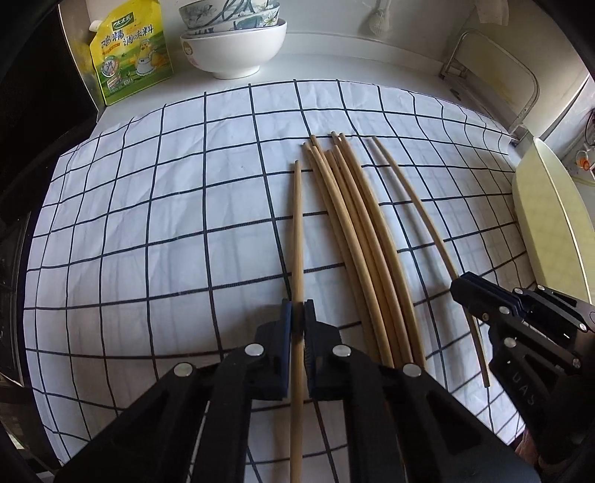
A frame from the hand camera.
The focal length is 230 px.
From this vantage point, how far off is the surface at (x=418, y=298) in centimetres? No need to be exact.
14 centimetres from the camera.
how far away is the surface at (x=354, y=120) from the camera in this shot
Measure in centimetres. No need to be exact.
It's about 20 centimetres away.
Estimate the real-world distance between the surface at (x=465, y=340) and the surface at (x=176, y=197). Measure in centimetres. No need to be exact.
~25 centimetres
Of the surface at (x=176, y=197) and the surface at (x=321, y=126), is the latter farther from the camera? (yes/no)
yes
